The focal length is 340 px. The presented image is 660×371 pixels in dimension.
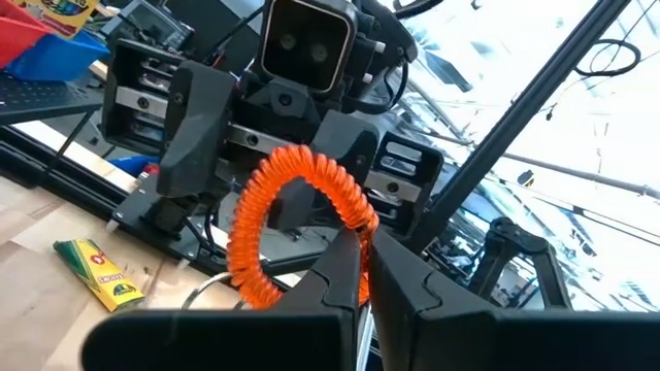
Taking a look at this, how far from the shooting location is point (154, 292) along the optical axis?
1.315ft

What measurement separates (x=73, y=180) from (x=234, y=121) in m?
0.40

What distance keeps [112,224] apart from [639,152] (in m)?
4.07

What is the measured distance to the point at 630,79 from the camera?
2.68 m

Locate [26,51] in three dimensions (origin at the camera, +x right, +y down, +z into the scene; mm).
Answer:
(-264, -119, 285)

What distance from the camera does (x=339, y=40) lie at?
17.8 cm

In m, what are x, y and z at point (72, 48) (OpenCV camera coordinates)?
(-0.256, -0.138, 0.325)

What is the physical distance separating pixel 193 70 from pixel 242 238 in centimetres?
9.7

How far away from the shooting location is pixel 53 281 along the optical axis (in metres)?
0.32

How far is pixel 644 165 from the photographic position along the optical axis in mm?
3087

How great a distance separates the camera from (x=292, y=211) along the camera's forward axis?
0.403 feet

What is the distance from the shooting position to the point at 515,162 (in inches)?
160.79

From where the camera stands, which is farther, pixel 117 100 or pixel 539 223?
pixel 539 223

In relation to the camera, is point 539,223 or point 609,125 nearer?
point 609,125

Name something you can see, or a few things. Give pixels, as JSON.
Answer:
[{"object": "orange coiled ring", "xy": [294, 196]}]

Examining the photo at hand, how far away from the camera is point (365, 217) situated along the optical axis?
3.94 inches

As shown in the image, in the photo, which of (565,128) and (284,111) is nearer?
(284,111)

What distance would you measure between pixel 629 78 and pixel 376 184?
3557 mm
